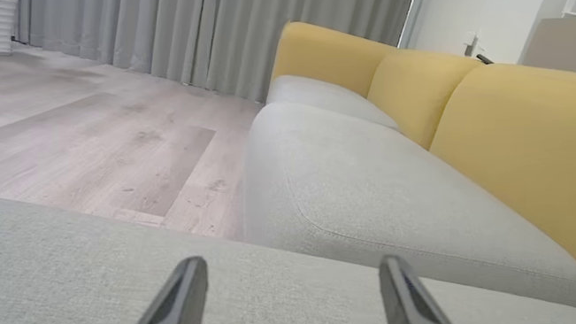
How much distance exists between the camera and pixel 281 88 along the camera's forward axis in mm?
2275

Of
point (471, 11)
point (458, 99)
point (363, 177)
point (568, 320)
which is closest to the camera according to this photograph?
point (568, 320)

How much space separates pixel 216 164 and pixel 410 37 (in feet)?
7.048

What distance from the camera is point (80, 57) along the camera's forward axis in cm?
352.3

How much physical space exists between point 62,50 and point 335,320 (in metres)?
3.828

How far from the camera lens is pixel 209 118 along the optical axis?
268.7cm

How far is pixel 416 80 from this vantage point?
203.3 centimetres

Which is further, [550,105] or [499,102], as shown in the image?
[499,102]

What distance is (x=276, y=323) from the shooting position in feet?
0.965

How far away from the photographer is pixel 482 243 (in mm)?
683

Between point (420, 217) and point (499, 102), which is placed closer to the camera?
point (420, 217)

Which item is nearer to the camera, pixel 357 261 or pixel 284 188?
pixel 357 261

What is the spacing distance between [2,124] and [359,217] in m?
1.577

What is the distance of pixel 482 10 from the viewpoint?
7.555ft

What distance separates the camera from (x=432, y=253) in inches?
25.04

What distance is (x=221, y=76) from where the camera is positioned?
367.3 cm

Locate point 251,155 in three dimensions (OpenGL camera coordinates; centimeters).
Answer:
(-10.5, 1.7, -128.9)

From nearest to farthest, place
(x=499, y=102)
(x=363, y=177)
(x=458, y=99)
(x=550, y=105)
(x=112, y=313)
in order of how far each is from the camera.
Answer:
(x=112, y=313) < (x=363, y=177) < (x=550, y=105) < (x=499, y=102) < (x=458, y=99)

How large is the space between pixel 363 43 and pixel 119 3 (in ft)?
6.249

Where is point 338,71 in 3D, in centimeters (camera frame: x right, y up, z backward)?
(31.9, 56.2, -286.7)

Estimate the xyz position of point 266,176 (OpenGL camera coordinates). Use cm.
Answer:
(-4.5, -3.2, -92.7)

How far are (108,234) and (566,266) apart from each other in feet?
2.379

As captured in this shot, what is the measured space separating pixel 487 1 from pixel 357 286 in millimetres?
2281
